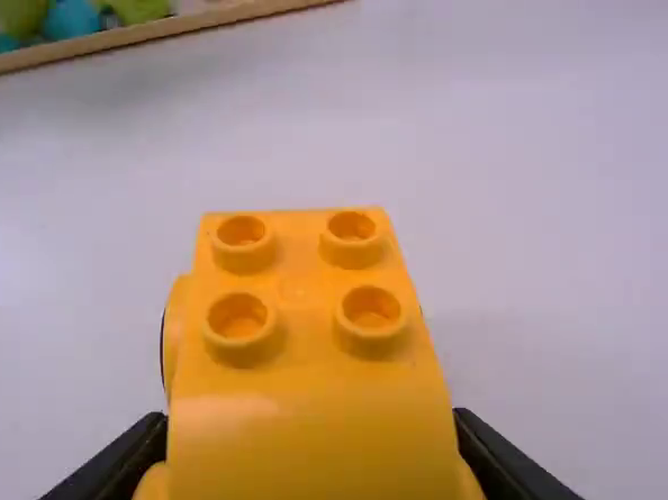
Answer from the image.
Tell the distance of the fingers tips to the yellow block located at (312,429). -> Approx. 3.9 cm.
